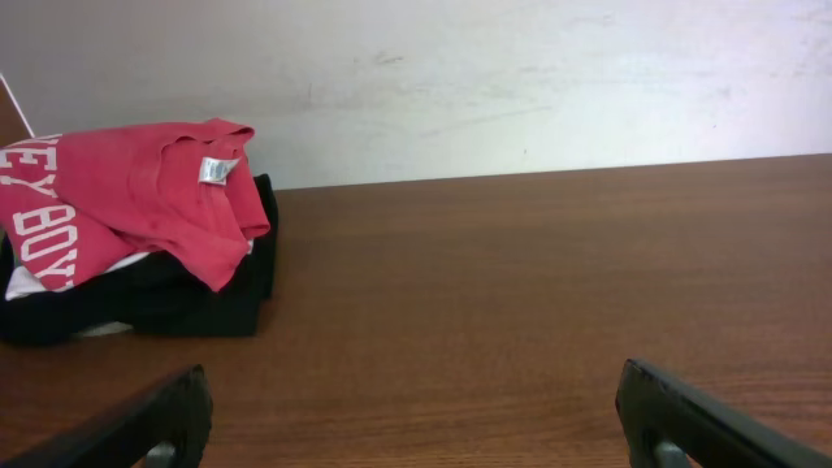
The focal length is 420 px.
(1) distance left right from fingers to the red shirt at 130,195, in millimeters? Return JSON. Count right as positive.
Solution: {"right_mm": -252}
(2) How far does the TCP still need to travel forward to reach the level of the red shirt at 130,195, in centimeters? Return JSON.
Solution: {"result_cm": 27.3}
